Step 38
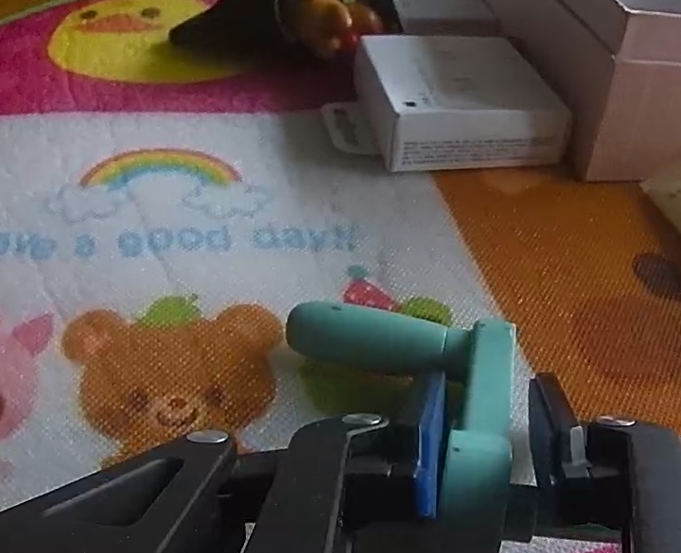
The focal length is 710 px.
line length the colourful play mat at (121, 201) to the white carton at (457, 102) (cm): 11.9
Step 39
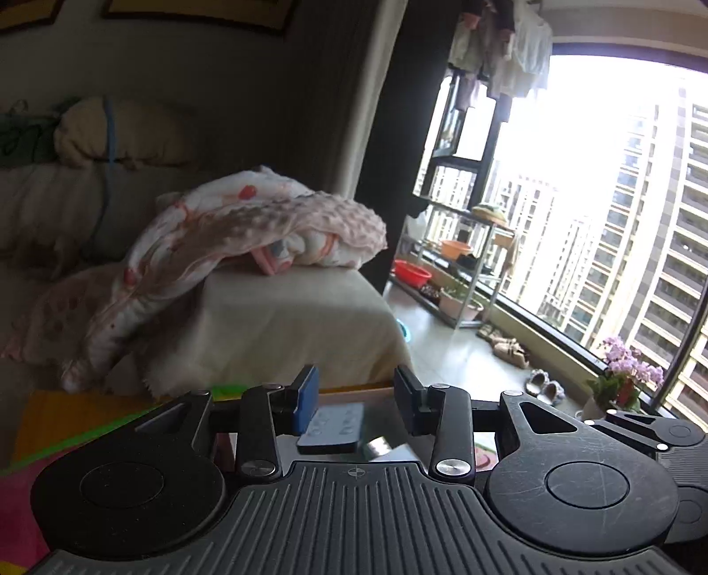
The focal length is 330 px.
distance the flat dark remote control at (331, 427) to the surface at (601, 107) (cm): 245.9
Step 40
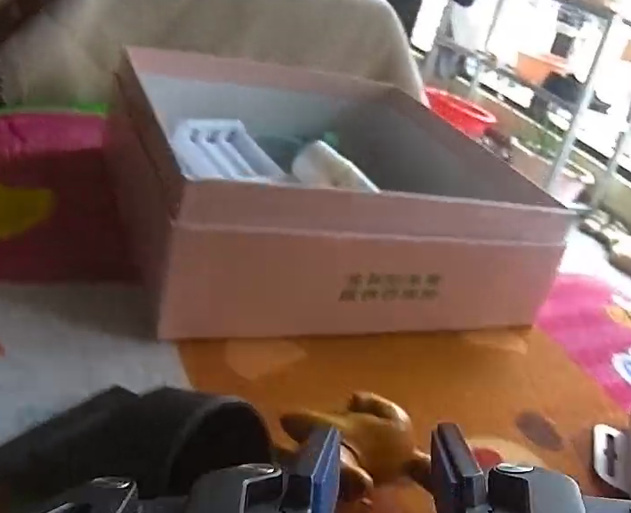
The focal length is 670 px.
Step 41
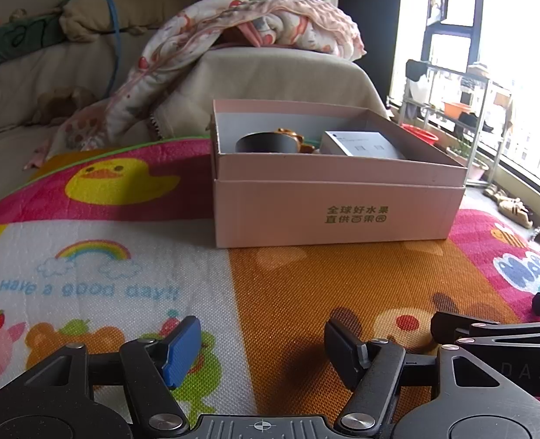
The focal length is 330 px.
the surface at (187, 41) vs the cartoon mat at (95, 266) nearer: cartoon mat at (95, 266)
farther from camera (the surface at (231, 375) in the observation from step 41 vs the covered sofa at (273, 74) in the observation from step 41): covered sofa at (273, 74) in the observation from step 41
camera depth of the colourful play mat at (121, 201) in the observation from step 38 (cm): 22.2
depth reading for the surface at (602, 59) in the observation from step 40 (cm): 195.7
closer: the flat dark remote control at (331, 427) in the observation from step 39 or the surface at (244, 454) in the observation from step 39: surface at (244, 454) in the observation from step 39
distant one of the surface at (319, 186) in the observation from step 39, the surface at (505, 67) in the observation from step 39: surface at (505, 67) in the observation from step 39
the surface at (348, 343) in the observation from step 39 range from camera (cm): 41.8
